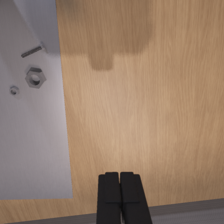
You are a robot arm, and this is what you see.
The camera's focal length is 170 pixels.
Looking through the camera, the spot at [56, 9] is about 0.23 m away.
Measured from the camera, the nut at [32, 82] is 0.26 m away.
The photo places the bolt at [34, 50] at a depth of 0.25 m.
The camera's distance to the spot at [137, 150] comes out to 0.33 m.
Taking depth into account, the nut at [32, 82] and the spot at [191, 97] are 0.27 m apart.
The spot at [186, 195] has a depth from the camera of 0.39 m.
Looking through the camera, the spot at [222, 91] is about 0.30 m away.
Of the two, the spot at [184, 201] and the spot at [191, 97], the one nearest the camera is the spot at [191, 97].
